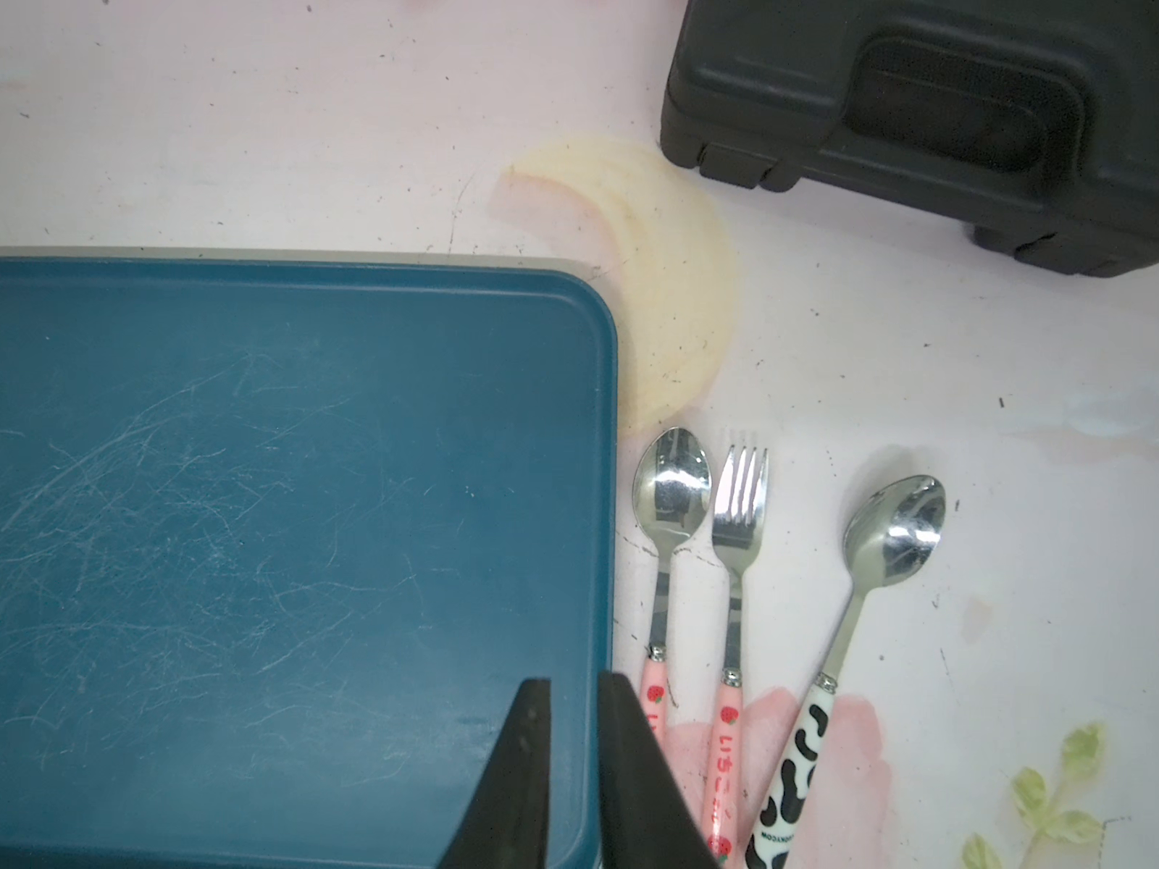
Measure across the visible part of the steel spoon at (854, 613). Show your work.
True size ≈ 14.9 cm
Edge pixels: (768, 790), (921, 476)
Apparent size = √((921 − 768)² + (790 − 476)²) = 349 px
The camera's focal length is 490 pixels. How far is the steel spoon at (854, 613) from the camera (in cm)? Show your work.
Distance from the camera = focal length × true size / apparent size = 490 × 14.9 / 349 = 20.9 cm
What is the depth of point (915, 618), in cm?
22.9
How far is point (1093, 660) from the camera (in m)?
0.224
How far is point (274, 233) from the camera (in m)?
0.260
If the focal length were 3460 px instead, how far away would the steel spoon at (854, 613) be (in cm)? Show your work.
Distance from the camera = focal length × true size / apparent size = 3460 × 14.9 / 349 = 147.7 cm
